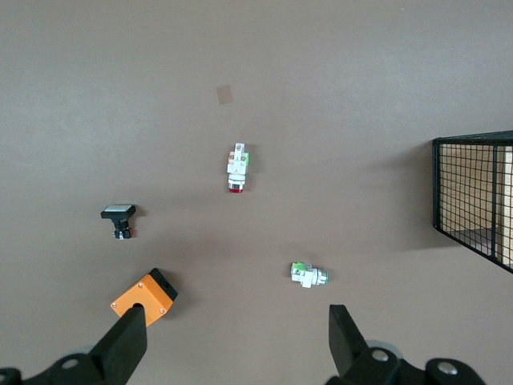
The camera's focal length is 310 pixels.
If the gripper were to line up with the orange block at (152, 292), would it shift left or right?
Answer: Left.
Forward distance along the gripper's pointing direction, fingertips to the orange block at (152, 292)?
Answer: 14.3 in.
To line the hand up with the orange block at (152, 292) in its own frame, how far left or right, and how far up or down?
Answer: Left by 6.9 in / down by 5.4 in.
